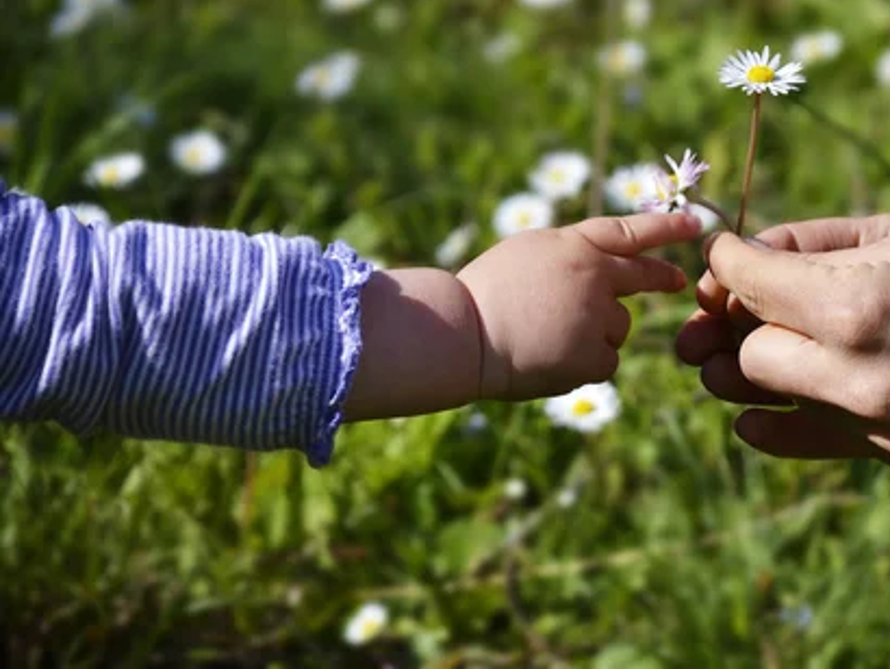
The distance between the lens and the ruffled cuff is 69.0 centimetres.
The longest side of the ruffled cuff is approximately 6.2 centimetres.
